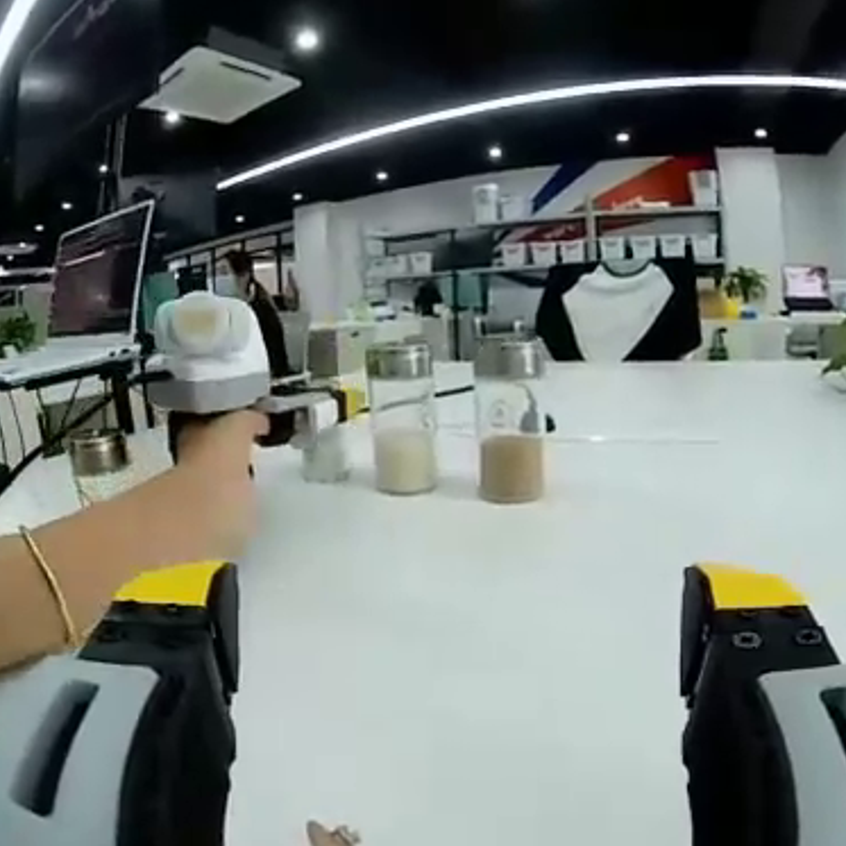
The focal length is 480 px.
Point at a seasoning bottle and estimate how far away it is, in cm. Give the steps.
Location: (402, 373)
Opposite edges: (370, 420), (433, 415)
Size in the image = √((433 - 370)² + (420 - 415)²) = 63 px
Real size ≈ 5.2 cm
Depth = focal length × real size / size in the image = 480 × 5.2 / 63 = 39.6 cm
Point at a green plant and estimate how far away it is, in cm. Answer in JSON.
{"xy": [745, 286], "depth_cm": 272.3}
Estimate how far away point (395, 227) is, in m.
5.61
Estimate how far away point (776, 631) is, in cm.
6.7
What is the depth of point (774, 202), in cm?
404.0
